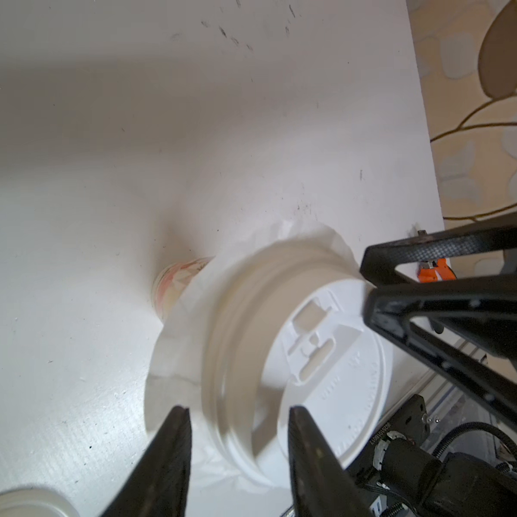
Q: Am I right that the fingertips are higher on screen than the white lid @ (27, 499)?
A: yes
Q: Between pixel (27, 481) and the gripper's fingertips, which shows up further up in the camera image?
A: the gripper's fingertips
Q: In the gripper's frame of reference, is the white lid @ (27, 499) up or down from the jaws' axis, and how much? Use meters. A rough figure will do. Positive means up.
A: -0.16
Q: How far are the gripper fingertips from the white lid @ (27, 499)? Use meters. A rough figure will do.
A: 0.23
